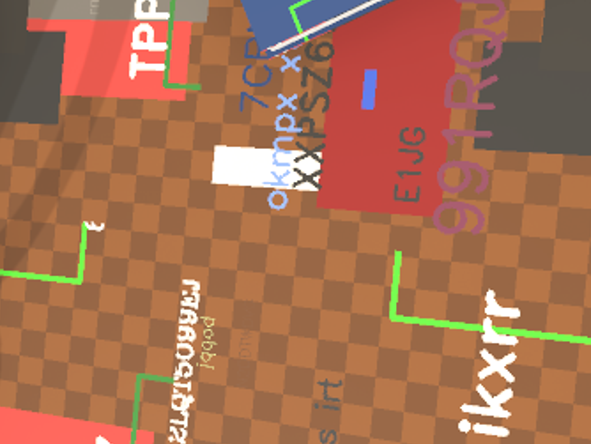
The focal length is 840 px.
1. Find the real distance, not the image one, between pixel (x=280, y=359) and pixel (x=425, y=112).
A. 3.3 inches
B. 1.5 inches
A
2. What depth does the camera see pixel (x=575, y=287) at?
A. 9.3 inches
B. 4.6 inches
A
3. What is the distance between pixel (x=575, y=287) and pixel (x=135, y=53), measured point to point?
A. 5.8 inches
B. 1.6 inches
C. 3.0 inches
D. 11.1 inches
A
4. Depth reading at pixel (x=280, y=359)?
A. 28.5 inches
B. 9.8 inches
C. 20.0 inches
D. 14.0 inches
B
